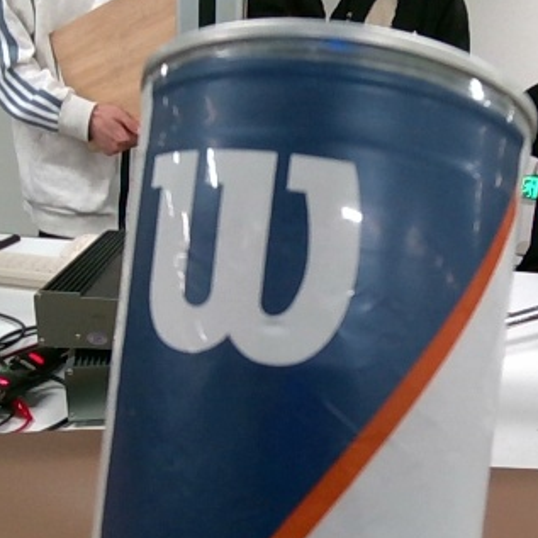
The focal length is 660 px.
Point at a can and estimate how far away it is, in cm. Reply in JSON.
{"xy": [321, 236], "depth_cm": 9.3}
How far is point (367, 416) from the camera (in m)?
0.095
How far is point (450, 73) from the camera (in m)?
0.096
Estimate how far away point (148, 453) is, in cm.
10.0
